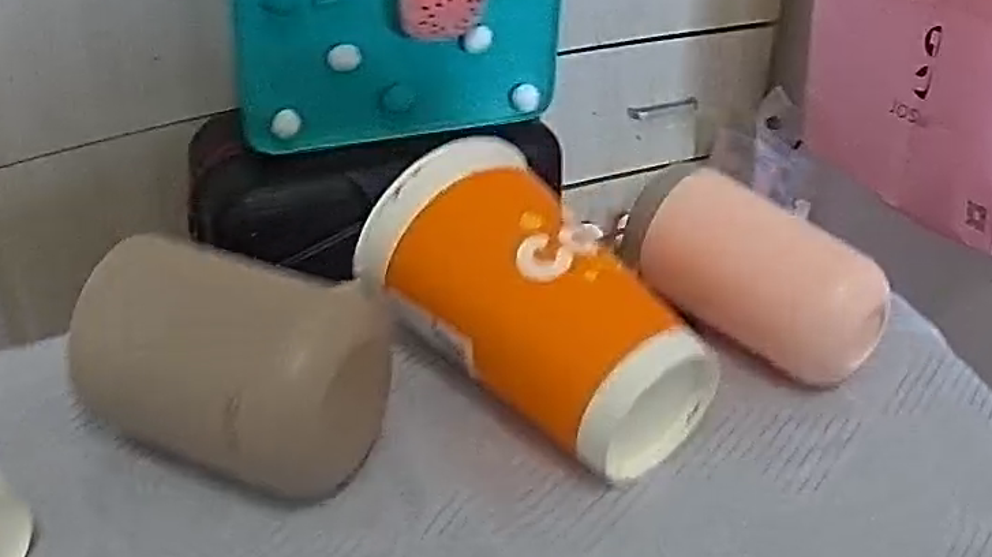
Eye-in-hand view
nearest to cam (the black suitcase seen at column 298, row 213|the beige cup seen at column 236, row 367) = beige cup
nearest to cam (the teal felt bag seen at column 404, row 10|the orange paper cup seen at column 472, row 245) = orange paper cup
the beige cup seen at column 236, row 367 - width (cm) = 7.4
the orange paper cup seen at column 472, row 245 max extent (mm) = 150
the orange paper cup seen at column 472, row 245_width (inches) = 2.6
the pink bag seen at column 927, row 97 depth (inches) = 37.8
